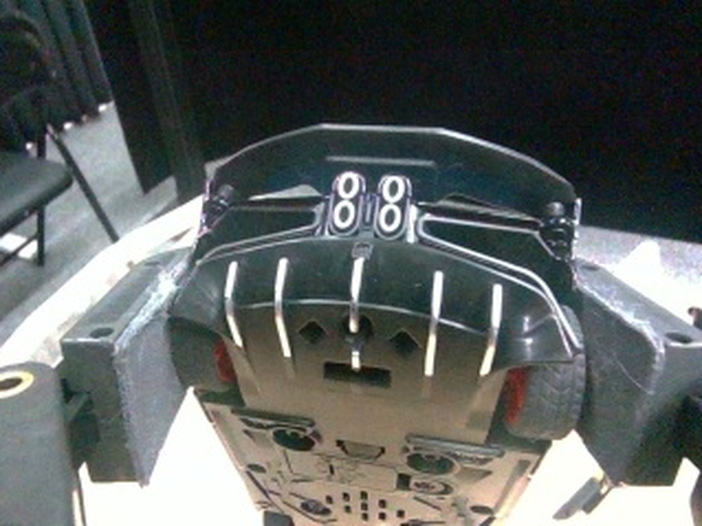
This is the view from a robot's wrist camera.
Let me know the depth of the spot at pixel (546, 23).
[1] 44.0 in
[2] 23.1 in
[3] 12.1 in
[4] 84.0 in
1
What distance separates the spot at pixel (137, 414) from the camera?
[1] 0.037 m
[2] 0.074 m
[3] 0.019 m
2
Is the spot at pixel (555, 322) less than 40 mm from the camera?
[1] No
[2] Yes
1
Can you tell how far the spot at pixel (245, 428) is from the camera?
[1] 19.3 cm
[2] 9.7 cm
2
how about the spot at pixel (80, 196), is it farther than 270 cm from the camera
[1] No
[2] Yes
1
